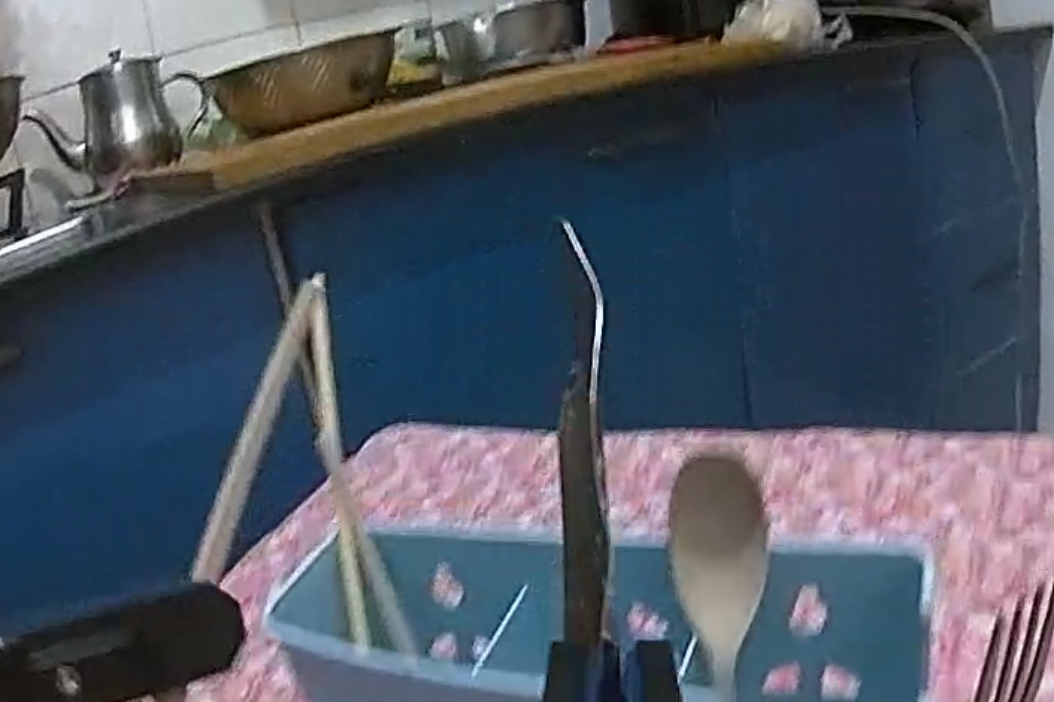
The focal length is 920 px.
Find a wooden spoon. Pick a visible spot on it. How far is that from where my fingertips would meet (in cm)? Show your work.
Where the fingertips would meet: at (609, 692), depth ≈ 12.9 cm
Wooden spoon: at (720, 550), depth ≈ 25.3 cm
Forward = object depth - fingertip depth = 25.3 - 12.9 = 12.4 cm
Right of the fingertips ≈ 3.2 cm
Down from the fingertips ≈ -0.6 cm
Total distance = sqrt(forward^2 + right^2 + down^2) = sqrt(12.4^2 + 3.2^2 + (-0.6)^2) = 12.8 cm
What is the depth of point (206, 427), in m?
0.651
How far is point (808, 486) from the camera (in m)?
0.495
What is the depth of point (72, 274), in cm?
55.6
